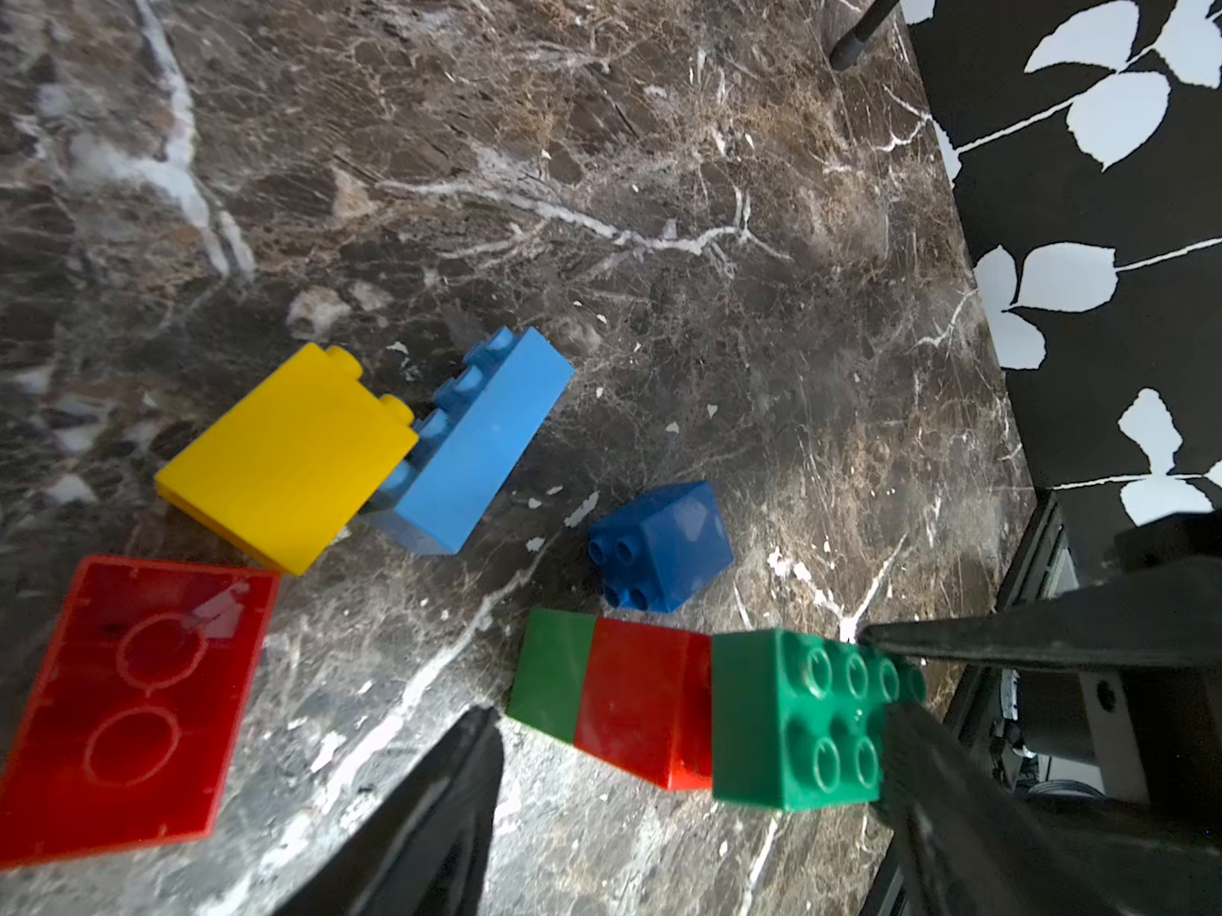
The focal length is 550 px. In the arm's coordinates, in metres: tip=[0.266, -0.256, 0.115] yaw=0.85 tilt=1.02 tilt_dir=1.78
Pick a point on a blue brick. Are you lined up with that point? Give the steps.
Blue brick: at (495, 402)
Going straight down, the gripper lands at: (453, 668)
Error right in the picture ≈ -0.009 m, after correcting for the viewing angle (in raw pixels, the point is right of the landing spot)
Error up in the picture ≈ 0.069 m
Picture right, in the arm's axes = (cos(yaw), sin(yaw)) = (cos(0.85), sin(0.85)) = (0.660, 0.751)
Picture up, in the arm's axes = (-sin(yaw), cos(yaw)) = (-0.751, 0.660)
Move = error right · picture right + error up · picture up = -0.009 · (0.660, 0.751) + 0.069 · (-0.751, 0.660) = (-0.058, 0.039) m
New position = tip + move = (0.266, -0.256) + (-0.058, 0.039) = (0.208, -0.217) m
Length of the move = √((-0.058)² + 0.039²) = 0.070 m
Lined up (within 0.02 m)? 0.070 ≥ 0.02, so no
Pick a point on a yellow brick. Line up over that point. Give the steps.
Yellow brick: at (289, 463)
Going straight down, the gripper lands at: (453, 668)
Error right in the picture ≈ -0.053 m
Error up in the picture ≈ 0.047 m
Picture right, in the arm's axes = (cos(yaw), sin(yaw)) = (cos(0.85), sin(0.85)) = (0.660, 0.751)
Picture up, in the arm's axes = (-sin(yaw), cos(yaw)) = (-0.751, 0.660)
Move = error right · picture right + error up · picture up = -0.053 · (0.660, 0.751) + 0.047 · (-0.751, 0.660) = (-0.070, -0.009) m
New position = tip + move = (0.266, -0.256) + (-0.070, -0.009) = (0.196, -0.265) m
Length of the move = √((-0.070)² + (-0.009)²) = 0.071 m
Lined up before the move (within 0.02 m)? 0.071 ≥ 0.02, so no
